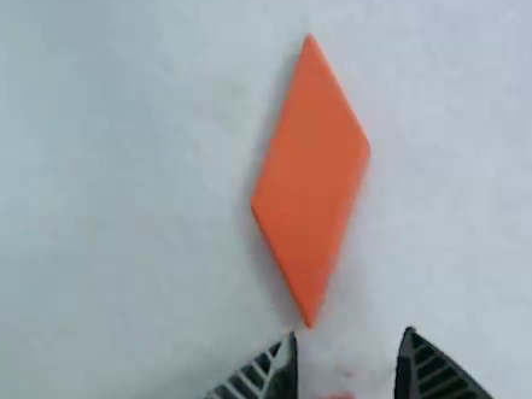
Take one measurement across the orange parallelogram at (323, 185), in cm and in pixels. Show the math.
Actual span ≈ 2.8 cm
Endpoints: (262, 165), (357, 196)
Apparent span = √((357 - 262)² + (196 - 165)²) = 100 px
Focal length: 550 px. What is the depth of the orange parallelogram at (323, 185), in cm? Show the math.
Depth = focal length · actual span / apparent span = 550 · 2.8 / 100 = 15.4 cm
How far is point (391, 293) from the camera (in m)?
0.15
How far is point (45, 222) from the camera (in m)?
0.16
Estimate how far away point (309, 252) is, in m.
0.15
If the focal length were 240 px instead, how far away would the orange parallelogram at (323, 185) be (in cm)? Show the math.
Depth = focal length · actual span / apparent span = 240 · 2.8 / 100 = 6.7 cm
